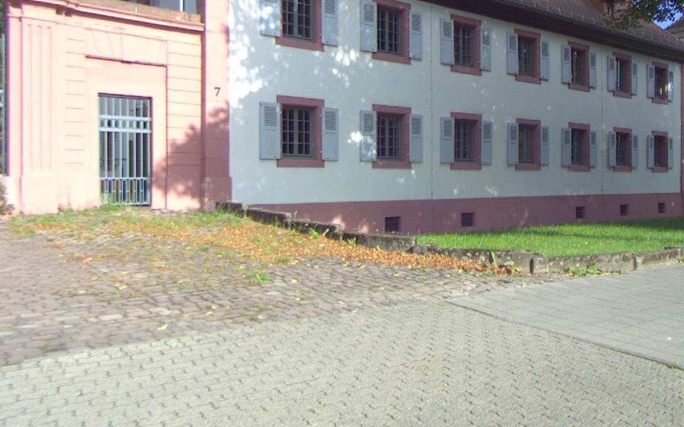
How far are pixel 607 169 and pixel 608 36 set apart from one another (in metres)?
5.08

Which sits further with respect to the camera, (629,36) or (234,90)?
(629,36)

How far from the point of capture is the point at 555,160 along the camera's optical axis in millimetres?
22791

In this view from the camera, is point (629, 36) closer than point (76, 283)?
No

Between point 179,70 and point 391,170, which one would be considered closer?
point 179,70

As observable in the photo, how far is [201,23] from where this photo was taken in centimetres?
1527

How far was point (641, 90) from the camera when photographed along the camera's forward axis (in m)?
25.9

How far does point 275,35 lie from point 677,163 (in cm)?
2066

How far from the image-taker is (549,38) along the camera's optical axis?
22244 mm

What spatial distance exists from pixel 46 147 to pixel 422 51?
406 inches

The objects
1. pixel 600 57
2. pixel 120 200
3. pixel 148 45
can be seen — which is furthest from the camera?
pixel 600 57

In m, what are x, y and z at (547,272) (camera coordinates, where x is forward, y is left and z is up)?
(9.39, -3.05, -0.85)

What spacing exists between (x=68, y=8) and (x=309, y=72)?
565 cm

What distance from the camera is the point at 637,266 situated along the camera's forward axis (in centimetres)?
992

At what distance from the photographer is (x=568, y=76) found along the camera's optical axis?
22954 millimetres

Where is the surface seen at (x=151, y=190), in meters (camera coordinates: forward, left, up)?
(15.17, 4.24, 0.53)

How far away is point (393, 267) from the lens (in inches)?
361

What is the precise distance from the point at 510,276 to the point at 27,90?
399 inches

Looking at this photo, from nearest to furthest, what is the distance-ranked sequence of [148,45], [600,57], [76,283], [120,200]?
1. [76,283]
2. [148,45]
3. [120,200]
4. [600,57]

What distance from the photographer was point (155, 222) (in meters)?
13.0

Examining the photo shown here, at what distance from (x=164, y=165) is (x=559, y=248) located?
350 inches

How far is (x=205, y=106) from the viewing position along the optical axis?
50.4ft

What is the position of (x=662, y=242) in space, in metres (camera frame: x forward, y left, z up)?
(12.32, -6.36, -0.58)
